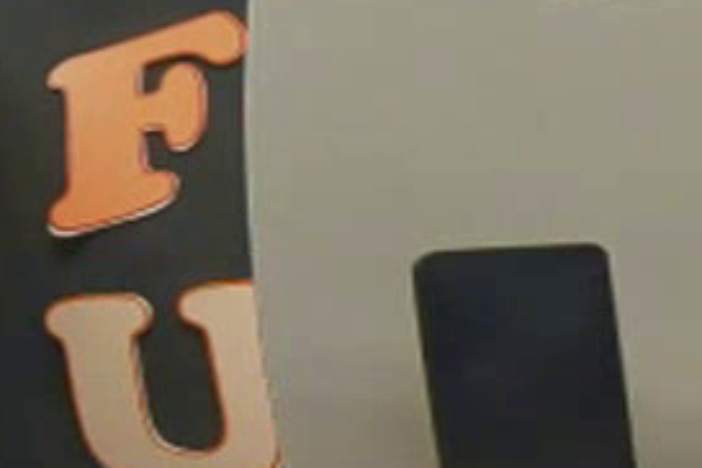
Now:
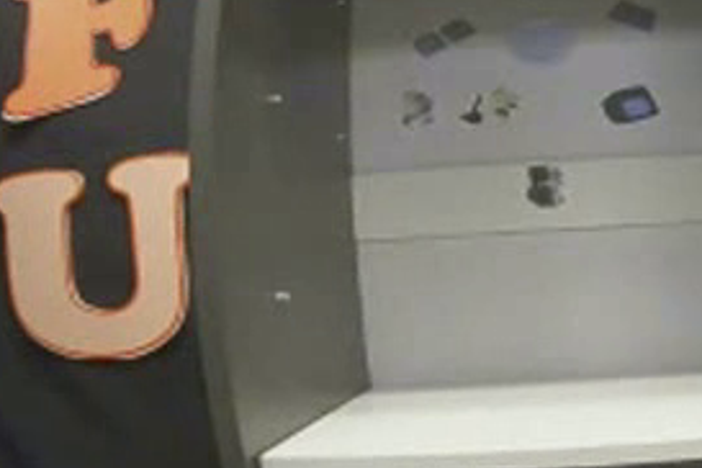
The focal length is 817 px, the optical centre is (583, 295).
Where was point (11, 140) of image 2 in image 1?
[62, 257]
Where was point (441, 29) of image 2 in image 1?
hidden
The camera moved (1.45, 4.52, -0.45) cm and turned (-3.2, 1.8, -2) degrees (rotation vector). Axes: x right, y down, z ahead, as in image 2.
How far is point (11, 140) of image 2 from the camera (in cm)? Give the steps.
Match in image 1: (62, 257)
Lens distortion: too large to triangulate
Depth ≈ 45.7 cm
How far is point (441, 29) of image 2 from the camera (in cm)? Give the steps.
Match in image 1: hidden, so can't triangulate
Depth ≈ 33.1 cm
